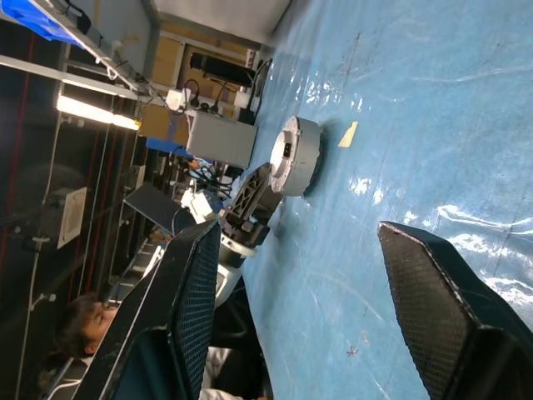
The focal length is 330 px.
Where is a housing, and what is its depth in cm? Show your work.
Location: (296, 155)
Edges: (283, 195), (305, 119)
Size in the image = √((305 − 283)² + (195 − 119)²) = 79 px
True size ≈ 8.4 cm
Depth = focal length × true size ÷ size in the image = 330 × 8.4 ÷ 79 = 35.1 cm
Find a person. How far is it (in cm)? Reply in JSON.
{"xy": [84, 326], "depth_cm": 100.2}
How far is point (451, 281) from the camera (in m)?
0.067
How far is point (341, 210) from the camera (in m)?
0.286
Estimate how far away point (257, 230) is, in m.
0.415
